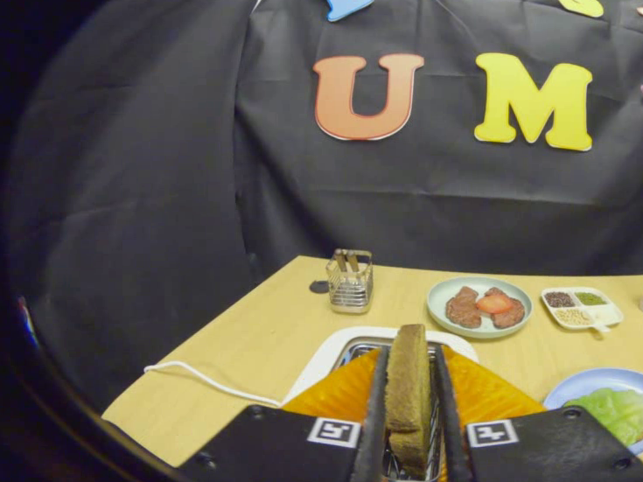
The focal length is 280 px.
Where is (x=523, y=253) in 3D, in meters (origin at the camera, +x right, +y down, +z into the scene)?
(0.556, 0.049, 0.642)

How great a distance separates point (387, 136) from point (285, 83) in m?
0.39

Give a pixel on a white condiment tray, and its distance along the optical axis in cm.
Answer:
[581, 306], 36.4 cm

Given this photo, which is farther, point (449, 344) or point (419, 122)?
point (419, 122)

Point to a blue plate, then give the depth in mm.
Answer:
(587, 385), 192 mm

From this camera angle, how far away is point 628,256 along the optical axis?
19.16 inches

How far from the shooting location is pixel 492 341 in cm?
36.9

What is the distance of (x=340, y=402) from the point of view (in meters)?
0.09

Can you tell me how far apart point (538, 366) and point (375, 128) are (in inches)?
29.07

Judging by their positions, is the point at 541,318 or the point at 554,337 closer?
the point at 554,337

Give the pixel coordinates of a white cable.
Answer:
(206, 380)

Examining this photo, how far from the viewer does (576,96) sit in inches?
17.23

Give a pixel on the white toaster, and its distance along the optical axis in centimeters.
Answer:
(333, 350), 20.1 centimeters

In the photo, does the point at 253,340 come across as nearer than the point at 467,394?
No

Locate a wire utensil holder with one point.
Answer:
[351, 282]

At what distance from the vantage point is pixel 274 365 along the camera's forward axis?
384 millimetres

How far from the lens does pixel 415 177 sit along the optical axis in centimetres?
70.4

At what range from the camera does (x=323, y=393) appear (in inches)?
3.76

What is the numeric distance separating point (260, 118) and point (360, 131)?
31.6 cm

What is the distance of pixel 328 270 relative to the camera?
50.0 centimetres

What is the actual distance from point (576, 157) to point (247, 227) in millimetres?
1027

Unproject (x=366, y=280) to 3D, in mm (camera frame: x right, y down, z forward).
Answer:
(77, 80, 493)

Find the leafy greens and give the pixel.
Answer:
(619,413)
